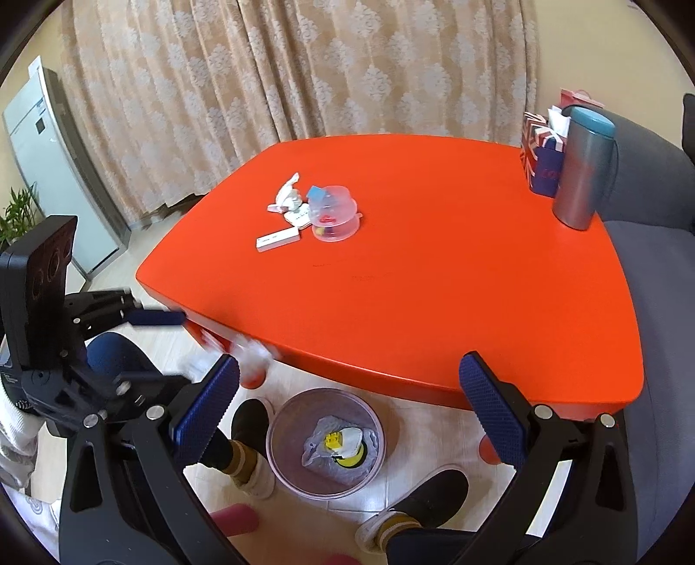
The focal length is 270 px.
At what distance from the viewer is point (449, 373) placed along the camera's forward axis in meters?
0.187

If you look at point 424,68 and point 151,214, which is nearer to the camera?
point 424,68

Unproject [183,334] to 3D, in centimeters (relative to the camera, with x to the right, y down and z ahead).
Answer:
(-63.7, 20.7, 88.2)

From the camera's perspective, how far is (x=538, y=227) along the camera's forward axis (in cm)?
27.3

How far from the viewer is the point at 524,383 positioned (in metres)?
0.164

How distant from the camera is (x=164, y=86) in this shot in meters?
0.870

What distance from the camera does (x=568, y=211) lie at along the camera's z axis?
252 millimetres

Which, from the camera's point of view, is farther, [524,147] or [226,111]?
[226,111]

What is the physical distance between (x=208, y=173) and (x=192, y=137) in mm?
257

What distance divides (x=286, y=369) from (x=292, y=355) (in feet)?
1.764

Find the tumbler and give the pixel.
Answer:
(582, 174)

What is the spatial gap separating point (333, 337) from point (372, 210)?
0.627 ft

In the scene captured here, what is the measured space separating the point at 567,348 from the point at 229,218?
0.490 metres

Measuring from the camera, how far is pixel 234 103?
1.005 meters

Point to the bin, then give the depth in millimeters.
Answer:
(278,439), 429 millimeters

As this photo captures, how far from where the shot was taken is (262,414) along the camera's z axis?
61.7 centimetres

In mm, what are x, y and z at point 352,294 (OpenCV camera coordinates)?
(5, 12, 257)

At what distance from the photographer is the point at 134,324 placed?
17.1cm

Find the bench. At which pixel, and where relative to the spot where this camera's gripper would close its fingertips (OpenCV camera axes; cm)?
(435,270), offset (8.7, -4.8, 13.0)
